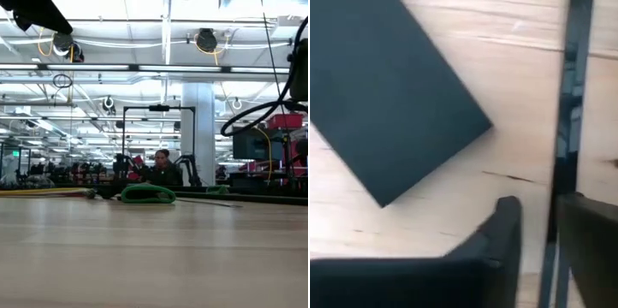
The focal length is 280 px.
How far is the thin black stick seen at [569, 111] away from point [480, 122]? Around 31 millimeters.
From the camera, how far is the thin black stick seen at [569, 111]? Around 92 millimeters.
How far does the camera sit from point [480, 122]? Around 95 millimeters.
From where this photo was taken, how far away is point [365, 135]? Around 99 millimeters.
